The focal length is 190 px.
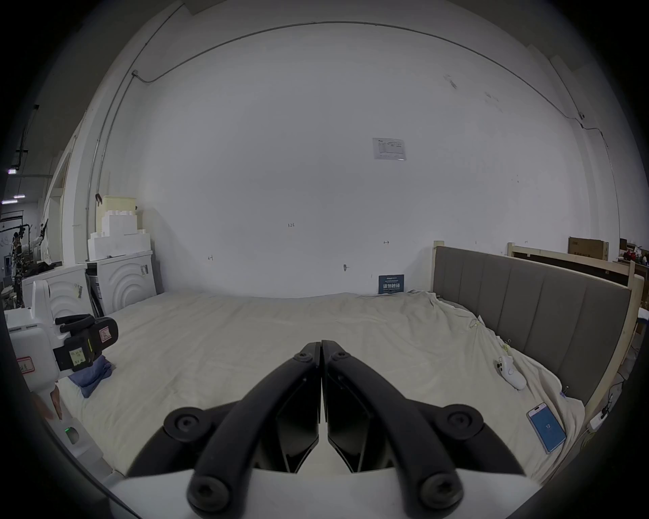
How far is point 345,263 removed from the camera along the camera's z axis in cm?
120.2

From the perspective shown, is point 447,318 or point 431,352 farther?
point 447,318

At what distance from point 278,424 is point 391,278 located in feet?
4.05

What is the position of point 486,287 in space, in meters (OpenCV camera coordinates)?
(0.637, 0.107, 0.579)

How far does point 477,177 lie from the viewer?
3.469 ft

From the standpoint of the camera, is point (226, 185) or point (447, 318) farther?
point (226, 185)

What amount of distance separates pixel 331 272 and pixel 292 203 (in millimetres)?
503

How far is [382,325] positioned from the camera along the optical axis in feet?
2.40

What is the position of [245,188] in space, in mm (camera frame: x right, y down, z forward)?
(-531, -483, 1170)

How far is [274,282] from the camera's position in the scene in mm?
1239

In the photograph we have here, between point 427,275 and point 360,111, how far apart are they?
47.94 inches

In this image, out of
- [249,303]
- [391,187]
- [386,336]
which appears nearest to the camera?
[386,336]

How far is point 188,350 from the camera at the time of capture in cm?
52.5

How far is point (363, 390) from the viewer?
6.0cm

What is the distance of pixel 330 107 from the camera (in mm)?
1054

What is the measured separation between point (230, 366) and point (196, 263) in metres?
1.08

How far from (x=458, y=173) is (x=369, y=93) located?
0.86 metres

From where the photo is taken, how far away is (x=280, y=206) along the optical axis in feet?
3.86

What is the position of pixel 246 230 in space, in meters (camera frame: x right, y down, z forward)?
(-0.524, -0.194, 1.208)

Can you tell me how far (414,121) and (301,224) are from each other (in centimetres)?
110.1

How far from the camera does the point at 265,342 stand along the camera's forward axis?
2.105 ft

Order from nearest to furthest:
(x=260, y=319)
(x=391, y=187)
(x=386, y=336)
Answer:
(x=386, y=336)
(x=260, y=319)
(x=391, y=187)

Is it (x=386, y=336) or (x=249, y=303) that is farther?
(x=249, y=303)
